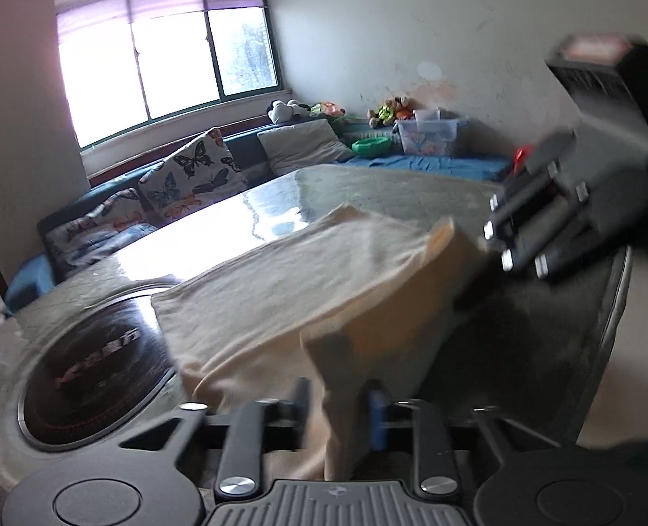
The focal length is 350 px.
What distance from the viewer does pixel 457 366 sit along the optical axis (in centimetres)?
19.9

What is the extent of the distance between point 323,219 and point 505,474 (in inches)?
15.98

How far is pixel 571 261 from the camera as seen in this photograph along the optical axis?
0.14 meters

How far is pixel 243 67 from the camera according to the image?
290.0 cm

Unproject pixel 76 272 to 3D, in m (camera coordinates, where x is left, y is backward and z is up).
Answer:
(1.210, -1.383, -0.004)

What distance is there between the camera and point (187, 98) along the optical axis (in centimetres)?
266.6

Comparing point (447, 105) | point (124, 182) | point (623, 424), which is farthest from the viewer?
point (447, 105)

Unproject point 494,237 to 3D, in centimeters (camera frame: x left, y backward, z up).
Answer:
(-10.8, -20.3, 1.9)

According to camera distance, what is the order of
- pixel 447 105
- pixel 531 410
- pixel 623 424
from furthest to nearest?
pixel 447 105 > pixel 623 424 > pixel 531 410

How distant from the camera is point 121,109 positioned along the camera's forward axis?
2.31 m

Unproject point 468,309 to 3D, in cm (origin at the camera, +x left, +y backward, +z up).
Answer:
(-8.6, -19.4, -2.6)

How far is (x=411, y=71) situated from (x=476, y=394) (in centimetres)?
251.7

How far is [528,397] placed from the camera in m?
0.16

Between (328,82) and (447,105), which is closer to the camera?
(447,105)

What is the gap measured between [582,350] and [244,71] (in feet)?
11.43

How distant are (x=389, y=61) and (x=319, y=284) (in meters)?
2.52

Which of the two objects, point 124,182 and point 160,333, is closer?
point 160,333

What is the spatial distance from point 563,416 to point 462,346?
84 millimetres

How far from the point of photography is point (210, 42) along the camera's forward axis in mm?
2597

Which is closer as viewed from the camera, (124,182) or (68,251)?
(68,251)

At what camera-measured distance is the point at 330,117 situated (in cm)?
262.8

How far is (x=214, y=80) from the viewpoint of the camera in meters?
2.77

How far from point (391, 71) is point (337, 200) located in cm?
225.0
